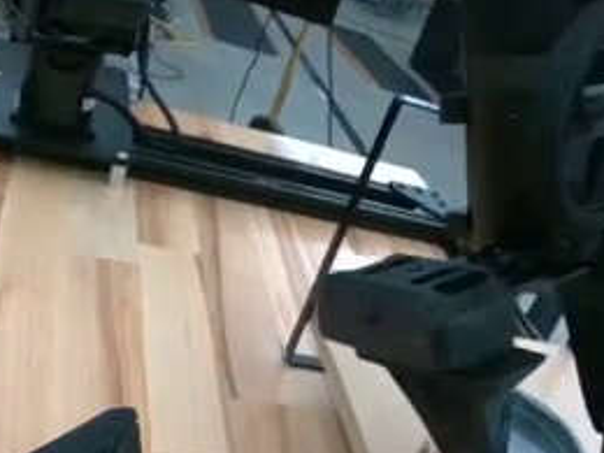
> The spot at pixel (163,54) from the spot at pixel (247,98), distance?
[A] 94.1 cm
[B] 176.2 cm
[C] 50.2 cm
C
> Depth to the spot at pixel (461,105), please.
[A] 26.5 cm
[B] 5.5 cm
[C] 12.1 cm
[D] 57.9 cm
A
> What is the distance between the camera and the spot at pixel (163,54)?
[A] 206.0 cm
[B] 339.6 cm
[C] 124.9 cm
B
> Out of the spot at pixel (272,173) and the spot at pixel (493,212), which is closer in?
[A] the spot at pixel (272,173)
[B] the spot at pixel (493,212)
B
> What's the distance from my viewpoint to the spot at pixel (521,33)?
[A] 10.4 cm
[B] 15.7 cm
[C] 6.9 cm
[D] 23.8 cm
D
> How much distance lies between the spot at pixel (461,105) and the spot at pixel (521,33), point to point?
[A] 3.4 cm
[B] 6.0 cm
A
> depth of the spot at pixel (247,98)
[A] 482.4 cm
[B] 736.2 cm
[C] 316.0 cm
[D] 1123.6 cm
C
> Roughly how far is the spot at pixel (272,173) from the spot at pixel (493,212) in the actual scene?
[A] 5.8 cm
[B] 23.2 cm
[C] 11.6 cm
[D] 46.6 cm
D
